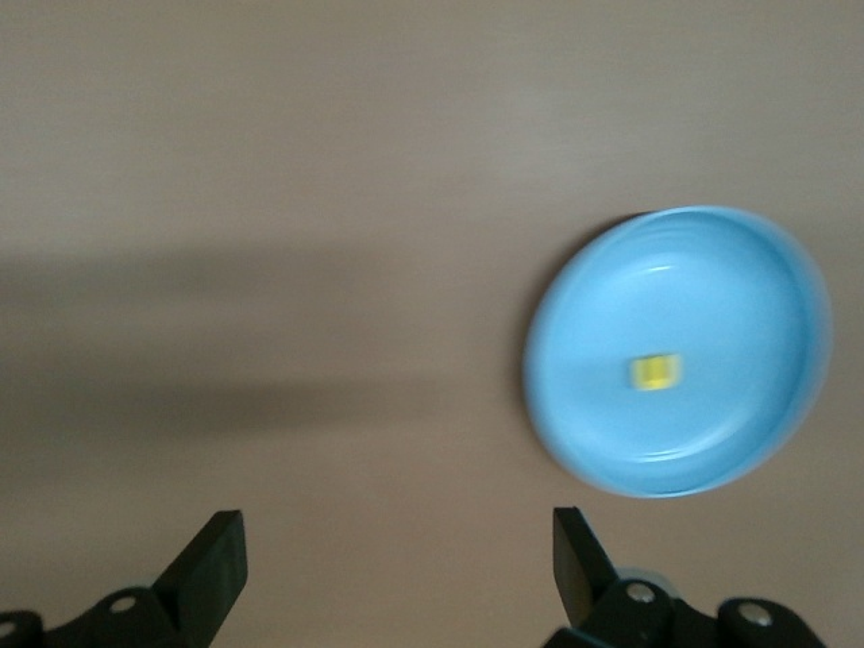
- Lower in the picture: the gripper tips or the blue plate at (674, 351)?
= the gripper tips
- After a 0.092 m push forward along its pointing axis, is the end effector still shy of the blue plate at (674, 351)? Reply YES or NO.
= YES
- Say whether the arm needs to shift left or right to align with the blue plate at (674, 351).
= right
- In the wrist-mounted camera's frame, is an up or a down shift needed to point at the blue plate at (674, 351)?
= up
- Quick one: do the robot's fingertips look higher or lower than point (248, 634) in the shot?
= higher
